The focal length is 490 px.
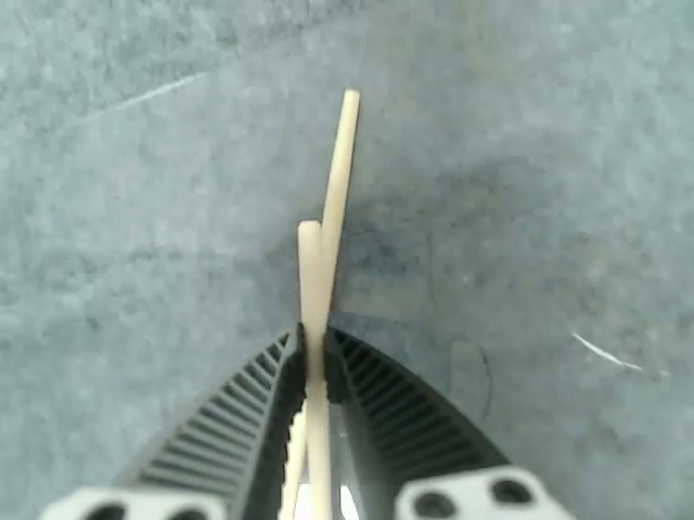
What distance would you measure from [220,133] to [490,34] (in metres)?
0.083

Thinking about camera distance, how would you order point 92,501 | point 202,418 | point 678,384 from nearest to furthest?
point 92,501, point 202,418, point 678,384

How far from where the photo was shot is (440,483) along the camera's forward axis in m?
0.073

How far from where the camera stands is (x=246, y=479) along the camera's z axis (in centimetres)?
7.8

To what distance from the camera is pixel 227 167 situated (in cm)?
14.5

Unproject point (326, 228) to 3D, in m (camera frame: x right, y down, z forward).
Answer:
(-0.005, -0.010, 0.142)

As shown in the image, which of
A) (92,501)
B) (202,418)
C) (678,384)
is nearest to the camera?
(92,501)

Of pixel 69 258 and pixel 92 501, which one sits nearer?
pixel 92 501

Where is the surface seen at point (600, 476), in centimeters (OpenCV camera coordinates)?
(7.2, 6.0, 13.8)

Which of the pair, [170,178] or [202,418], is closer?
[202,418]

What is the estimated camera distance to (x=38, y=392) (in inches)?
5.86

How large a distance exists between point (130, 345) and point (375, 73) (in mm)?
108

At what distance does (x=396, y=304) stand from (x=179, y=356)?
0.217ft

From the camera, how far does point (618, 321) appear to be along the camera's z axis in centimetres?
13.7

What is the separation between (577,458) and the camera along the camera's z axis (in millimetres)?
138

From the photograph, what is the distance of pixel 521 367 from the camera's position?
0.139 m

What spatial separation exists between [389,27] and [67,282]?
0.400 ft

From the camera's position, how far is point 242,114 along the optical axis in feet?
0.476

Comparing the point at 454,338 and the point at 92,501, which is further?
the point at 454,338

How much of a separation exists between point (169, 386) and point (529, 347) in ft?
0.346

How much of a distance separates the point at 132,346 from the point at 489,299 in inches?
4.17

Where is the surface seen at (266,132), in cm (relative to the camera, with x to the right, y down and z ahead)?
(-2.3, -3.8, 14.5)

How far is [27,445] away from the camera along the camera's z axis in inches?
5.87
